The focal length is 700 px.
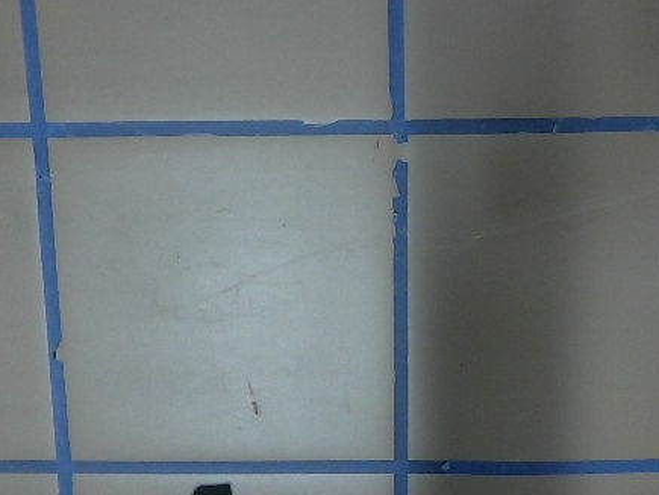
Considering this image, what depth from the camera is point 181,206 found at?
0.479 metres

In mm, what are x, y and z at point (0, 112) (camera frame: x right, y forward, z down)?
(-215, 480, -89)

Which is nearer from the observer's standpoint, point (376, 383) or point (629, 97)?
point (629, 97)

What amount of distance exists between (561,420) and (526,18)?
0.271 metres

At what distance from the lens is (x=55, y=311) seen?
499 millimetres

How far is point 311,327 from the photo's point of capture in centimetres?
48.4

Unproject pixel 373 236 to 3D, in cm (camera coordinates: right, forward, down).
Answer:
(3.0, 47.0, -0.7)

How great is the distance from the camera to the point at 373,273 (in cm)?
47.4

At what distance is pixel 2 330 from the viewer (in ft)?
1.658

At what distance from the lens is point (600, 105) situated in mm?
442

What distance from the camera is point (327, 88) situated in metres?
0.458

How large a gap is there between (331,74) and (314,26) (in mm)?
32

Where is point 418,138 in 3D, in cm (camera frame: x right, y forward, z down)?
(5.9, 45.7, -7.2)

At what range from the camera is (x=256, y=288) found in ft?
1.586

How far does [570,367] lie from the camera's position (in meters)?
0.471

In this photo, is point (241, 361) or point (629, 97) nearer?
point (629, 97)

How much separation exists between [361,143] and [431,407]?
0.189 meters

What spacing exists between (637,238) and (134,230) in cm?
33.7

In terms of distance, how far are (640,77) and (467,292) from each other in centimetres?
17.9

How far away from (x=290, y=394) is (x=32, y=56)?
0.280 m

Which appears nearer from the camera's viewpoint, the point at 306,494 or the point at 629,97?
the point at 629,97
